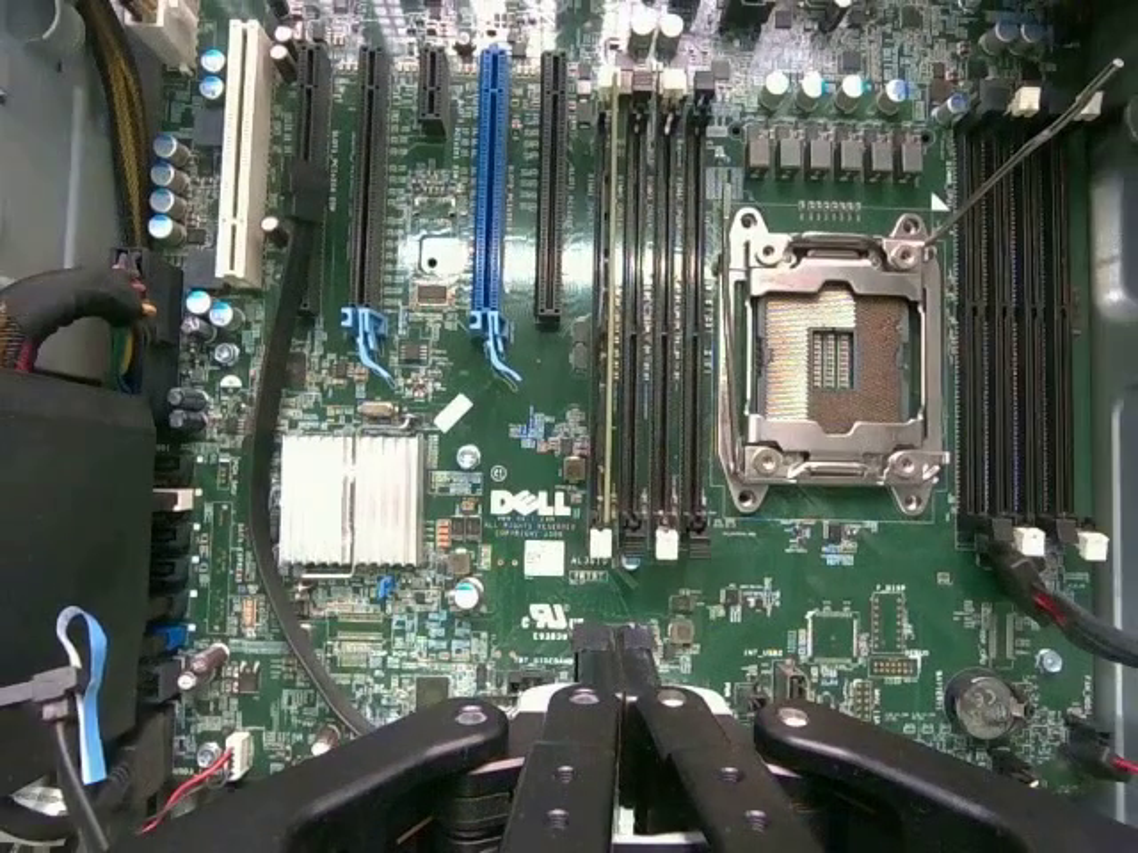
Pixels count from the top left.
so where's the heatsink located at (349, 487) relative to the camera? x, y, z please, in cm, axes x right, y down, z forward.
-7.0, 1.7, 22.7

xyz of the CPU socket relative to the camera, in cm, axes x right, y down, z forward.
8.9, -3.6, 23.5

